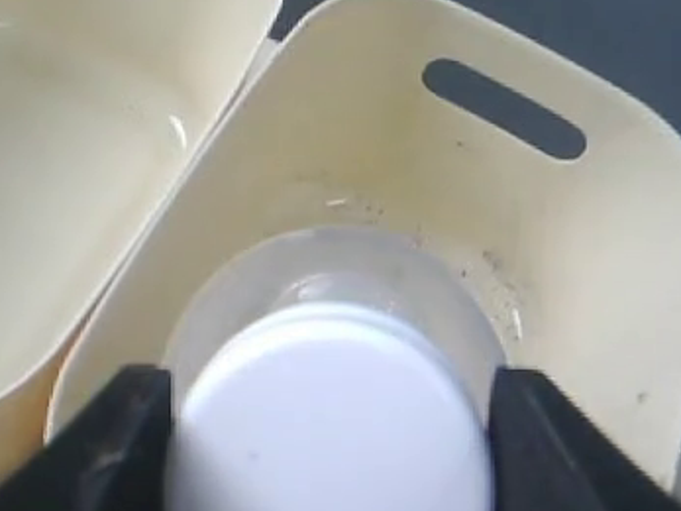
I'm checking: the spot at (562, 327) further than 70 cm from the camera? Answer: no
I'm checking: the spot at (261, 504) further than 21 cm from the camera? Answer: no
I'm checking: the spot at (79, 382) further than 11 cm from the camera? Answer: yes
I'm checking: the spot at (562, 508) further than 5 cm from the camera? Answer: yes
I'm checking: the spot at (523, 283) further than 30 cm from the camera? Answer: yes
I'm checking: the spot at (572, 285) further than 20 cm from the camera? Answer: yes
